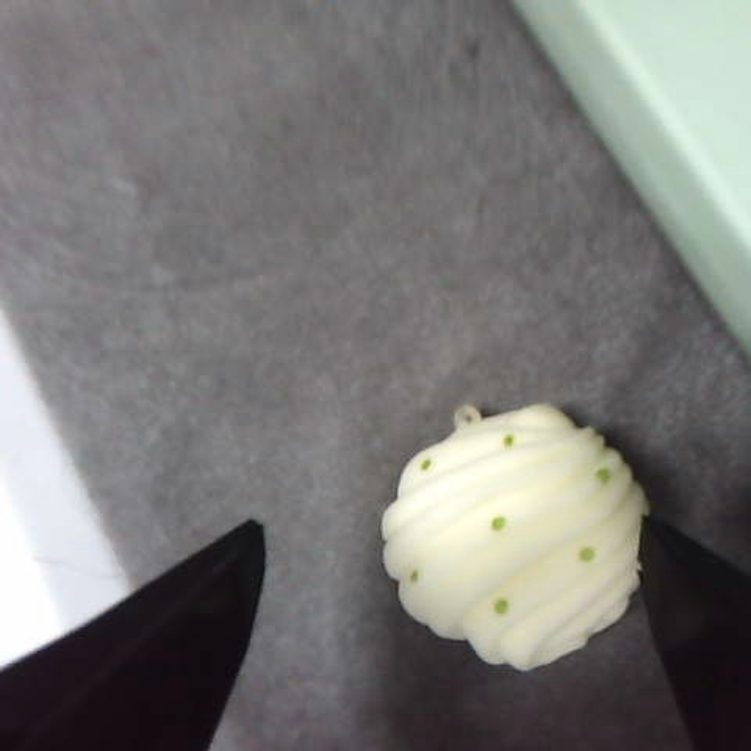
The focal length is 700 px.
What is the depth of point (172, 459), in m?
0.172
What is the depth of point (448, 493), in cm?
14.6
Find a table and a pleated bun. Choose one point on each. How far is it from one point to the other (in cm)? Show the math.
Table: pixel (251, 237), depth ≈ 18.1 cm
Pleated bun: pixel (515, 531), depth ≈ 13.9 cm
Gap across the image ≈ 9.2 cm
Depth gap = 18.1 - 13.9 = 4.2 cm
Distance = √(gap across the image² + depth gap²) = √(9.2² + 4.2²) = 10.1 cm
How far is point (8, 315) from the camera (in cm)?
18.0
